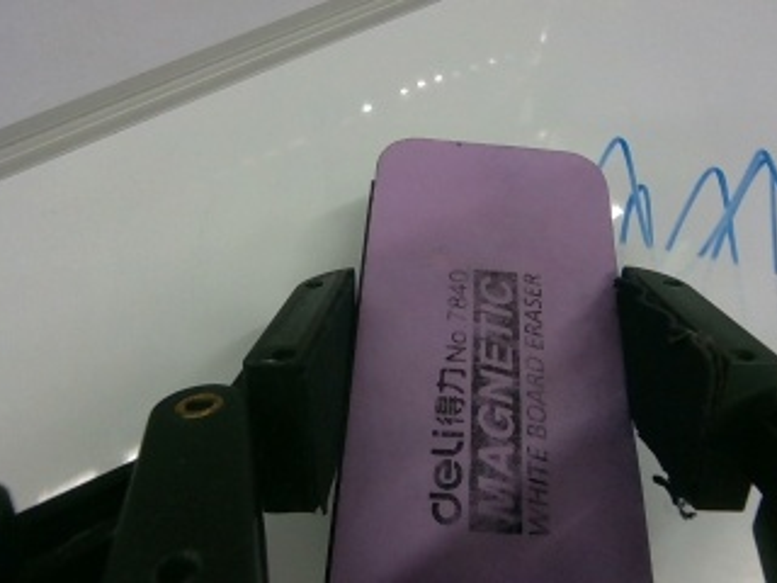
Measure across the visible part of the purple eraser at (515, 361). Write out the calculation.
Physical size ≈ 4.3 cm
Opposite edges: (355, 361), (620, 361)
Size in the image = 620 - 355 = 265 px
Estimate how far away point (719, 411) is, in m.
0.066
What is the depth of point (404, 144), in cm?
10.2
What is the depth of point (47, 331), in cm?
12.8
